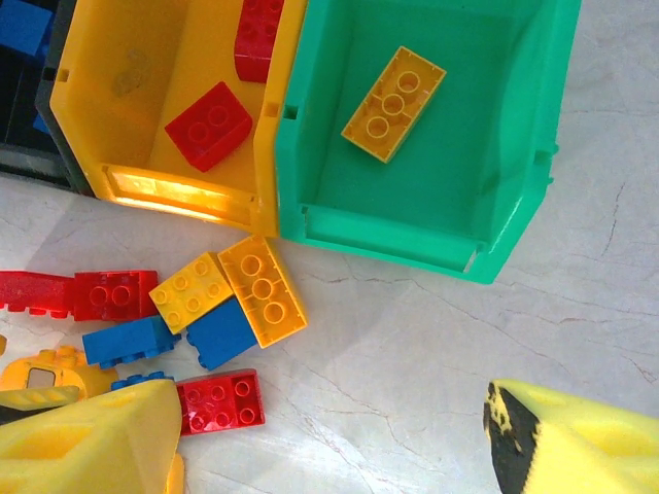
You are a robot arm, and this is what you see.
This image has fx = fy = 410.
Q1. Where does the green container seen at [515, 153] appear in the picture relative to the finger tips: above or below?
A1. above

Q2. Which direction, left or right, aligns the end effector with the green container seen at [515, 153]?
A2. right

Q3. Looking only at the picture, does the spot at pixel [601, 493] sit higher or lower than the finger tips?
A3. lower

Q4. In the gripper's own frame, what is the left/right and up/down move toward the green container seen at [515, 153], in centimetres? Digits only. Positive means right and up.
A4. (8.8, 2.8)

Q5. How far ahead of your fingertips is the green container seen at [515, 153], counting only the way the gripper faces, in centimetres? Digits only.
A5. 12.4

